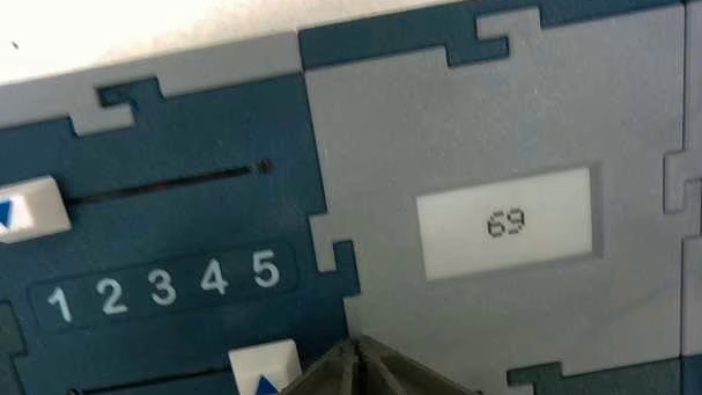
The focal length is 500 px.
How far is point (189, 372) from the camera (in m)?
0.149
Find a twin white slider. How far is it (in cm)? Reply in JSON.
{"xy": [20, 210], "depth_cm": 12.1}
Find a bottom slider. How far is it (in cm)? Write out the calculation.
Location: (265, 373)
Edge pixels: (234, 378), (300, 365)
Apparent size = sqrt((300 - 234)^2 + (378 - 365)^2) = 67 px
Physical size: about 2.0 cm
Distance = focal length * physical size / apparent size = 500 * 2.0 / 67 = 14.9 cm
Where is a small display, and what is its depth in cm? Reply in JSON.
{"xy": [504, 224], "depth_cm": 14.1}
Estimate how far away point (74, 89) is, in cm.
12.8
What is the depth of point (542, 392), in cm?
15.3
